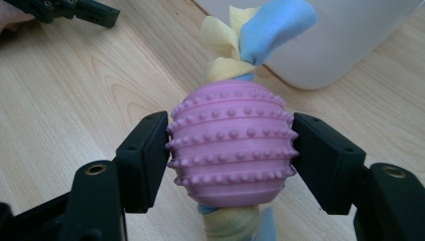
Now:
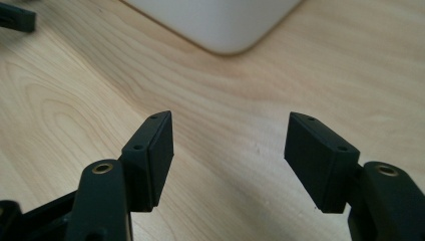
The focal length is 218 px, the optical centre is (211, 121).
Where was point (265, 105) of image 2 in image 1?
hidden
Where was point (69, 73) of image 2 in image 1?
[150, 79]
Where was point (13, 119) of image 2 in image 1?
[104, 118]
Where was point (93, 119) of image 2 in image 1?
hidden
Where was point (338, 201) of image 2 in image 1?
on the gripper
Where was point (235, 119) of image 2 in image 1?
hidden
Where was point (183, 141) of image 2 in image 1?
hidden
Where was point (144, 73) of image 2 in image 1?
hidden
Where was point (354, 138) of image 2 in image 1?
hidden
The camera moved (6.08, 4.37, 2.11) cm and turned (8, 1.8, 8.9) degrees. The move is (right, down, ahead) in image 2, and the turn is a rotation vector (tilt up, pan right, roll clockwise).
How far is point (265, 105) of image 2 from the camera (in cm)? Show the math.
Same point in image 1: hidden, so can't triangulate
Depth by eye ≈ 16.8 cm
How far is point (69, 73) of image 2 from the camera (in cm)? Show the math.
Same point in image 1: (150, 79)
Lens distortion: small
With the camera's turn undone = (150, 79) rotated by (-8, -1.8, -8.9) degrees = (140, 120)
Disparity in x = 140 - 69 = 71 px
Pixels from centre = 140 - 211 = -71 px
Depth = (focal length × move right - pixels from centre × move ahead) / disparity = (218 × 6.08 - (-71) × 2.11) / 71 = (1325.44 - (-149.81)) / 71 = 1475.25 / 71 = 20.8 cm
